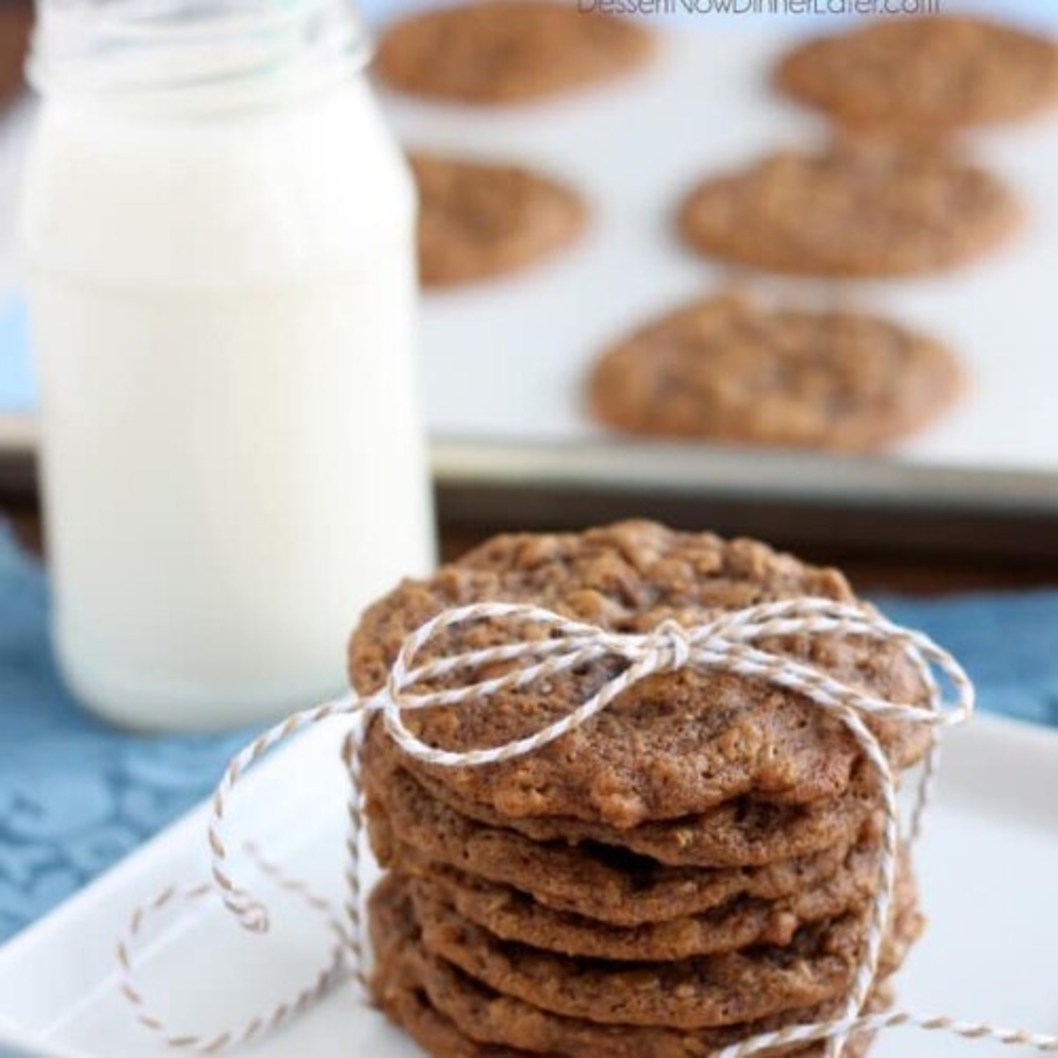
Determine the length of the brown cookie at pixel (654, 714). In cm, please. approximately 7.3 centimeters
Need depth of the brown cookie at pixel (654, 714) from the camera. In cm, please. approximately 44.8 centimeters
